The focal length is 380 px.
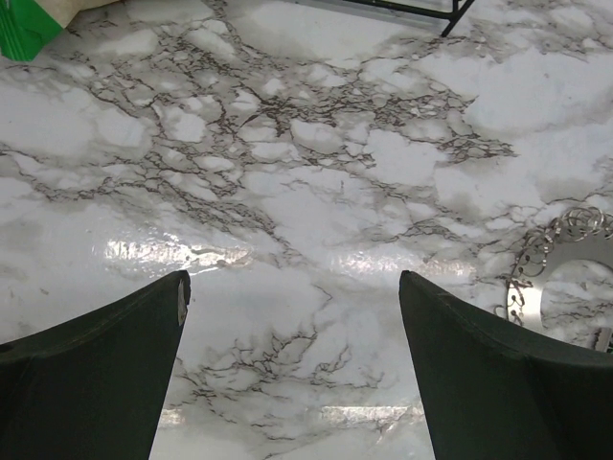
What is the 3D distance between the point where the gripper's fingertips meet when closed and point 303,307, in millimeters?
115

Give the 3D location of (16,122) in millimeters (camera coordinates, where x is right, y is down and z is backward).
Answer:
(-193, -74, -244)

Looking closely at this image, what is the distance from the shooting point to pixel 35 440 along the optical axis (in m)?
0.069

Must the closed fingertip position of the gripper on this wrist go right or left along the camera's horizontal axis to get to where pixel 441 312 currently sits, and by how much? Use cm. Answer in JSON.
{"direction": "right", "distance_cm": 4.4}

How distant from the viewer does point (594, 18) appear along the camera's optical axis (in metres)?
0.339

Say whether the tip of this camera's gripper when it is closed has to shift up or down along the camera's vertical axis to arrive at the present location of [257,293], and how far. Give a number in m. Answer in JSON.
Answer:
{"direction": "down", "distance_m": 0.021}

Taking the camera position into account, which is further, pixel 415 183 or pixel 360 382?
pixel 415 183

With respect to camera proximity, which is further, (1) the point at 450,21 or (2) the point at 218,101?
(1) the point at 450,21

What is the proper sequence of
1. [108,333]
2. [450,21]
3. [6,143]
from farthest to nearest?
1. [450,21]
2. [6,143]
3. [108,333]

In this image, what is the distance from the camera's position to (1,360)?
0.065 meters

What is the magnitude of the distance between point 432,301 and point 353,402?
0.561 feet

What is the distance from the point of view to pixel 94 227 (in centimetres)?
24.4

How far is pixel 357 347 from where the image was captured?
0.262 m

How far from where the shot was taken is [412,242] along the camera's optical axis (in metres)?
0.279

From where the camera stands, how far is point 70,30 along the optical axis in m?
0.258

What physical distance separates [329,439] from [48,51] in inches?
12.81

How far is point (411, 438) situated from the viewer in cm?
25.9

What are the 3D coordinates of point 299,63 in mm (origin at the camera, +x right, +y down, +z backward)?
(-7, -130, -284)

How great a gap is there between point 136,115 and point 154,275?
0.112m

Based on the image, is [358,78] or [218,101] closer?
[218,101]

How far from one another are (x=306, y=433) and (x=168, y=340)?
161mm

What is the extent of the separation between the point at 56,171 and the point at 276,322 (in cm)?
17.7

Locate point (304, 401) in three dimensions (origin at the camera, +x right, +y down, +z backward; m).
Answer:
(-0.003, 0.112, -0.251)

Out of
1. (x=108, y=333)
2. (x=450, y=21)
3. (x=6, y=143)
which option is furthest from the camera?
(x=450, y=21)

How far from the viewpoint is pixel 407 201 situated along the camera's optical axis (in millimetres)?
283

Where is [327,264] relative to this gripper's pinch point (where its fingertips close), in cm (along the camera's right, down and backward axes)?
(1.9, 0.2, -11.7)

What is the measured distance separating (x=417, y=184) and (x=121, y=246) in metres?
0.215
